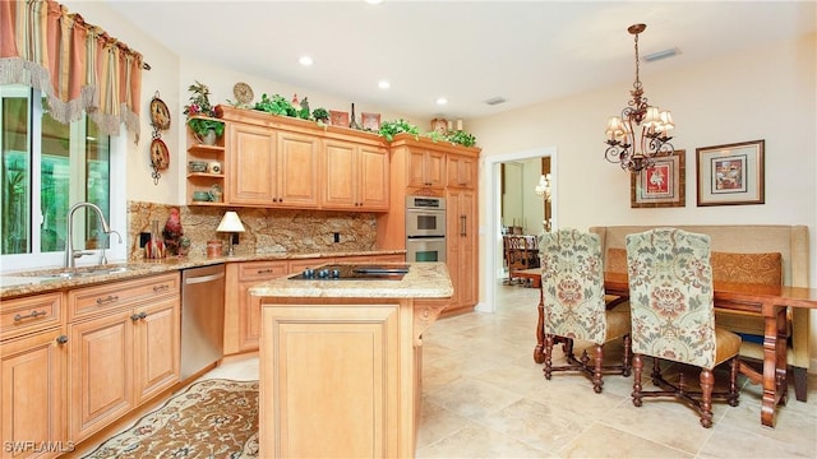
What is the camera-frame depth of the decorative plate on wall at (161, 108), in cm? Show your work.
Edge pixels: (157, 91), (157, 130)
Physical size parallel to the image plane ≈ 32.2 cm
Size in the image = 130 − 91 = 39 px
Focal length ≈ 400 px
Depth = focal length × physical size / size in the image = 400 × 32.2 / 39 = 330.3 cm
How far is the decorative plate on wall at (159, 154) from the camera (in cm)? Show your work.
Edge pixels: (158, 137), (160, 171)
Physical size parallel to the image plane ≈ 27.9 cm
Size in the image = √((160 − 158)² + (171 − 137)²) = 34 px
Depth = focal length × physical size / size in the image = 400 × 27.9 / 34 = 328.2 cm
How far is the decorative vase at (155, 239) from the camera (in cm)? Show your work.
Edge pixels: (153, 220), (155, 259)
Physical size parallel to the image plane ≈ 31.3 cm
Size in the image = √((155 − 153)² + (259 − 220)²) = 39 px
Depth = focal length × physical size / size in the image = 400 × 31.3 / 39 = 321.0 cm
